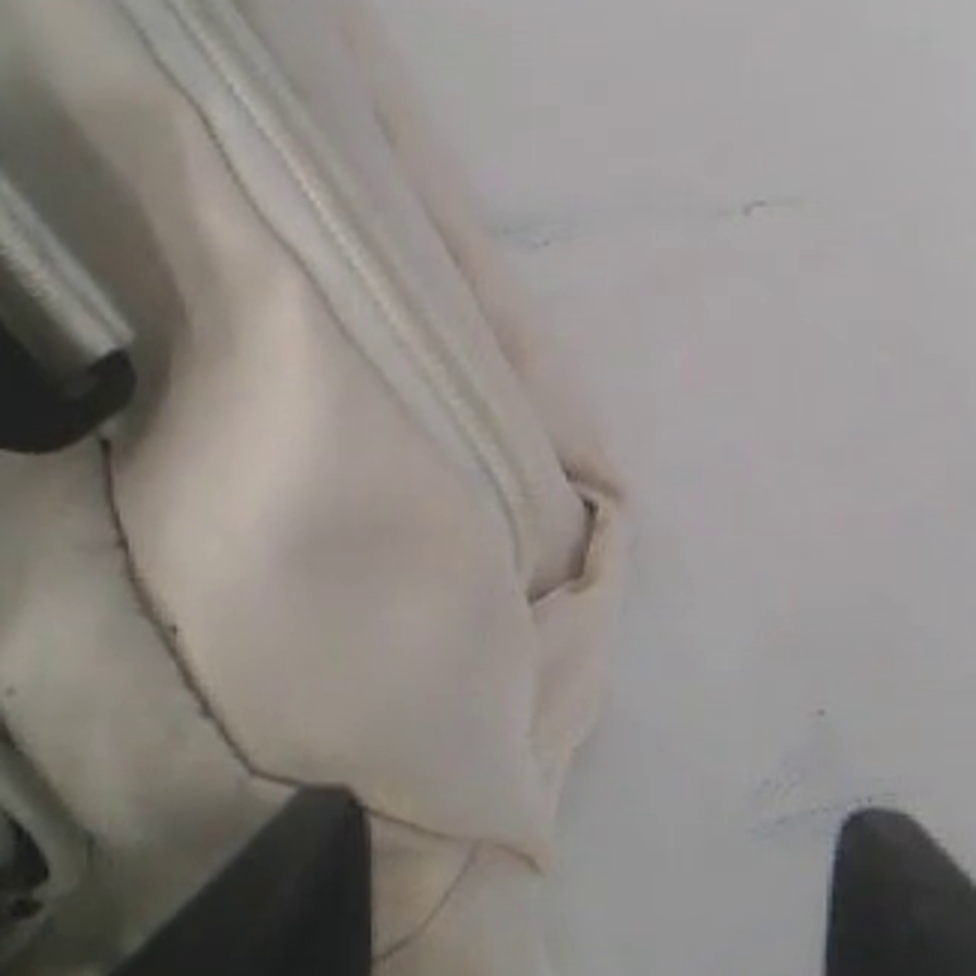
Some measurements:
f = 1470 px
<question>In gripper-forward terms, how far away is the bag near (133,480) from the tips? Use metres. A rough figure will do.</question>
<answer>Roughly 0.07 m ahead of the tips.</answer>
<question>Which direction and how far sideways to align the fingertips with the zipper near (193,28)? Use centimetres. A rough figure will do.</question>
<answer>5 cm left, more or less.</answer>
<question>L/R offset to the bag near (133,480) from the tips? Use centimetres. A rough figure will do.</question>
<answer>Something like 6 cm left.</answer>
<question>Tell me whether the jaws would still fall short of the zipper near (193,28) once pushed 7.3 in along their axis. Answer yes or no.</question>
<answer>No</answer>
